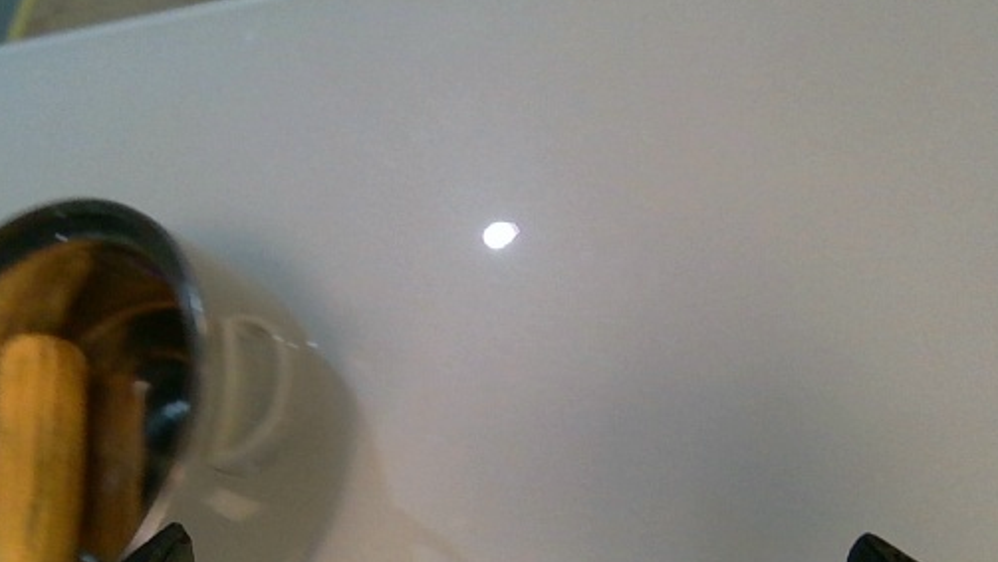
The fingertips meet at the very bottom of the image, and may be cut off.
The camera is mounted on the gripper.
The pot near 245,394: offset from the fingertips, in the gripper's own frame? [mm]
left: 104 millimetres, down: 117 millimetres, forward: 234 millimetres

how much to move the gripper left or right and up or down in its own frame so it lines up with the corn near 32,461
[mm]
left: 238 millimetres, down: 182 millimetres

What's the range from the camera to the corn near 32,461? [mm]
about 427 millimetres

